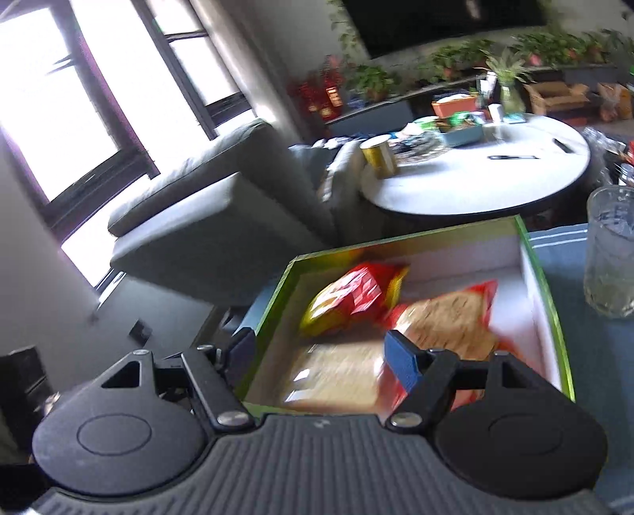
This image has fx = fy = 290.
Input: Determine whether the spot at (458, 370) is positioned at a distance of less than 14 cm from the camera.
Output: yes
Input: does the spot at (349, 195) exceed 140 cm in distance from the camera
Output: no
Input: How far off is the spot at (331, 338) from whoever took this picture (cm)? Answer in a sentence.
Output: The spot at (331, 338) lies at roughly 30.6 cm from the camera.
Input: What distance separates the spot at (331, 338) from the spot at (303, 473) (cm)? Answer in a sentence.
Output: The direct distance between the spot at (331, 338) and the spot at (303, 473) works out to 26.8 cm.
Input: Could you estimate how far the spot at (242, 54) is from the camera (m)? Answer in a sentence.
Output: Seen from the camera, the spot at (242, 54) lies at a depth of 1.723 m.
